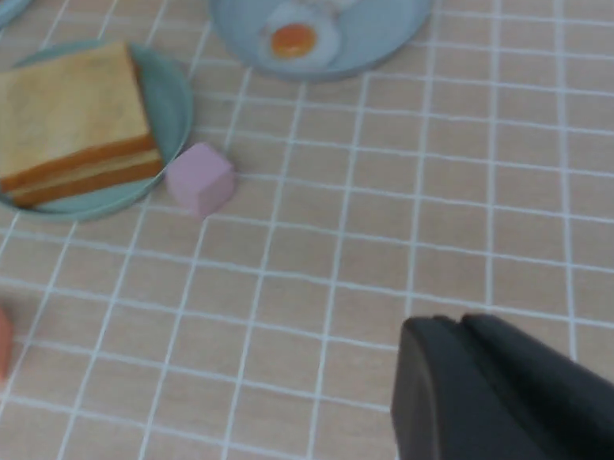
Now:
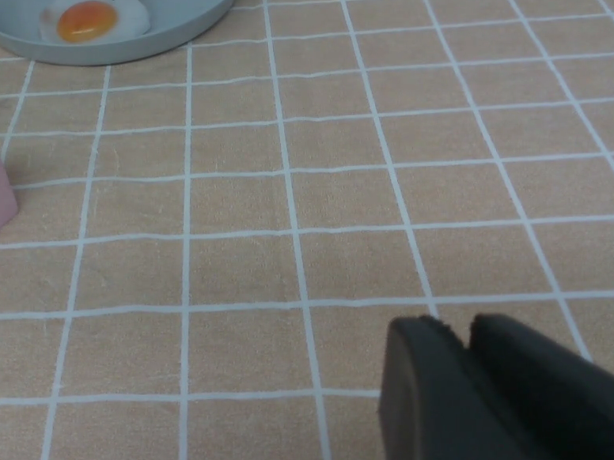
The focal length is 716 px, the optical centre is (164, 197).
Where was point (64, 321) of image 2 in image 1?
[259, 276]
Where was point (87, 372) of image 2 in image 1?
[271, 310]
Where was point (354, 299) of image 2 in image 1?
[440, 298]
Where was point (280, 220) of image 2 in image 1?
[405, 233]
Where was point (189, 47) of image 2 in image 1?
[366, 76]
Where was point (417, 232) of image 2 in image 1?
[494, 259]
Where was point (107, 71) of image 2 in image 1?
[302, 87]
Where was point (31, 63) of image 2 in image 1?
[248, 69]
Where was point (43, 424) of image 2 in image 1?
[244, 335]
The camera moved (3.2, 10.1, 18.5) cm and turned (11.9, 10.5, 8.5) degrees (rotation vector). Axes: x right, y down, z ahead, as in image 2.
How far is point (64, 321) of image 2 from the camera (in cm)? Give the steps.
Match in image 1: (259, 276)
Lens distortion: small
Without the rotation = (259, 276) rotated by (-11.9, -10.5, -8.5) degrees = (151, 425)
Parallax in y = 425 - 321 = 104 px
Pixels from centre = 425 - 197 = 228 px
Depth = (focal length * move down - pixels from centre * move ahead) / parallax = (716 * 10.1 - 228 * 18.5) / 104 = (7231.6 - 4218) / 104 = 3013.6 / 104 = 29.0 cm
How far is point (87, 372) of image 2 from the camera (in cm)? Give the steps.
Match in image 1: (271, 310)
Lens distortion: small
Without the rotation = (271, 310) rotated by (-11.9, -10.5, -8.5) degrees = (169, 459)
Parallax in y = 459 - 372 = 87 px
Pixels from centre = 459 - 197 = 262 px
Depth = (focal length * move down - pixels from centre * move ahead) / parallax = (716 * 10.1 - 262 * 18.5) / 87 = (7231.6 - 4847) / 87 = 2384.6 / 87 = 27.4 cm
